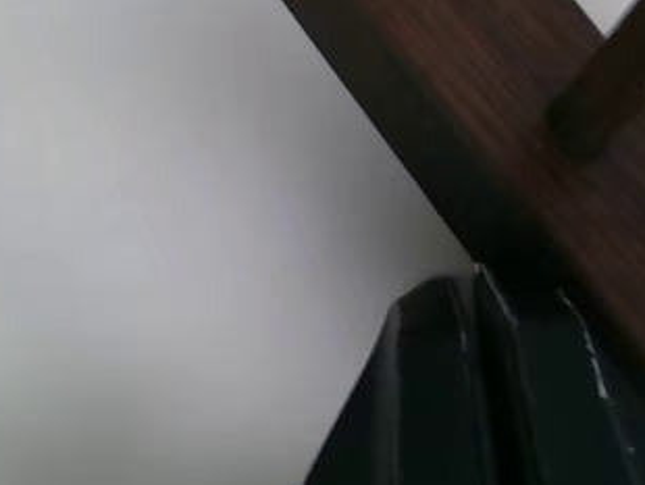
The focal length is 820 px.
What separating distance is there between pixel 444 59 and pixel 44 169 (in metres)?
0.05

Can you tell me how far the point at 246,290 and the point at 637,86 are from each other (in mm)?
56

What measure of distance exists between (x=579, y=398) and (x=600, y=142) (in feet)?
0.11

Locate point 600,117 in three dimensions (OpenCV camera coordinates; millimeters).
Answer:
(29, -13, 82)

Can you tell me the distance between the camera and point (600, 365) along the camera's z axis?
0.229ft

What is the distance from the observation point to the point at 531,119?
92 mm

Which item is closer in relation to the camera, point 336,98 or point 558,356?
point 558,356

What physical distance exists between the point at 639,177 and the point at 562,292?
0.052 feet

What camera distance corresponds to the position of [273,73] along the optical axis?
0.12 m

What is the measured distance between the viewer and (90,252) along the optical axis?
0.355ft

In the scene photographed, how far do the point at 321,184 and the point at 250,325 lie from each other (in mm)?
22

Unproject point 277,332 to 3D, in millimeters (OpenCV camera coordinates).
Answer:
(-6, 12, 107)

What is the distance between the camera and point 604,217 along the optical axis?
0.09 m

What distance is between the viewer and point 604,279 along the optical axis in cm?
8.7

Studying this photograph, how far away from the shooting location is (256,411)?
0.339 ft

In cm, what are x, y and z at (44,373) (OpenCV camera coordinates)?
(-3.3, 1.6, 10.2)

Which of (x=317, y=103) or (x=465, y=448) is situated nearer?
(x=465, y=448)

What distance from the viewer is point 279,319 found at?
107 mm

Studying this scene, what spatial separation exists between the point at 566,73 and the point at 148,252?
0.06m

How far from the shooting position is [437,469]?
2.37 inches

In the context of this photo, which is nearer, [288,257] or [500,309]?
[500,309]
